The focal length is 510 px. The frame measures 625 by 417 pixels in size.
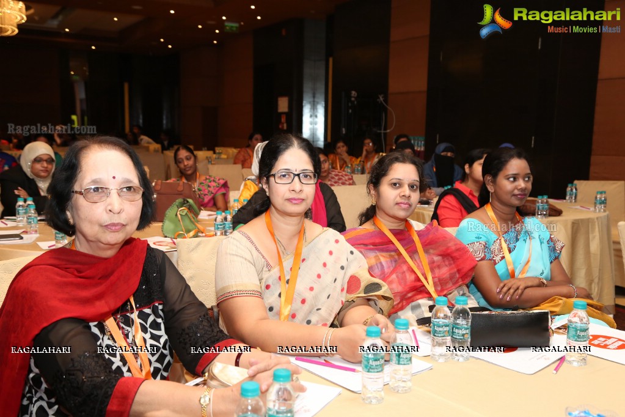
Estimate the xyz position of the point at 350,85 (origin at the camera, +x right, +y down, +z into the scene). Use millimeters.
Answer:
(717, -2332, 9695)

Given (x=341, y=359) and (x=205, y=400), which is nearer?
(x=205, y=400)

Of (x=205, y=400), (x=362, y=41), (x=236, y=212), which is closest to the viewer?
(x=205, y=400)

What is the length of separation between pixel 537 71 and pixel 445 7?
6.20 feet

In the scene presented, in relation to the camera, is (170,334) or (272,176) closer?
(170,334)

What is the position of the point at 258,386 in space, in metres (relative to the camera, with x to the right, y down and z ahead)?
(-0.11, 0.35, 1.01)

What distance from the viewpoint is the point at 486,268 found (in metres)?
2.33

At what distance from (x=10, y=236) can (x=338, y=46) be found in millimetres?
7860

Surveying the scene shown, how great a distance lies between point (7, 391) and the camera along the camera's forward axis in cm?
127

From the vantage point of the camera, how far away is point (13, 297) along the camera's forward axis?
1298 mm

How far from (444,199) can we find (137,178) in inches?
102

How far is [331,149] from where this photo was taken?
28.7ft

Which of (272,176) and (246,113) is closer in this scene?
(272,176)

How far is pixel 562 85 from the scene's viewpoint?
6066 millimetres

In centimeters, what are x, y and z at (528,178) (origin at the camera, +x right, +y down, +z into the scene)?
(111, -15, 263)

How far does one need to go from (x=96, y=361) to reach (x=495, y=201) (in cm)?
207

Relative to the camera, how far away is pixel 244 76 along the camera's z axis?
44.2 ft

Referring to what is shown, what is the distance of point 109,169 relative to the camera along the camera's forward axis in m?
1.39

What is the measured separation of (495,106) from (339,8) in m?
4.30

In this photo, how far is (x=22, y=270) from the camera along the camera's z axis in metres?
1.33

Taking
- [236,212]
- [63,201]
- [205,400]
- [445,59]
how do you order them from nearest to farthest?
[205,400], [63,201], [236,212], [445,59]

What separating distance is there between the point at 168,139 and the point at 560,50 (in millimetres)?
11826

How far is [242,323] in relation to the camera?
1666 millimetres
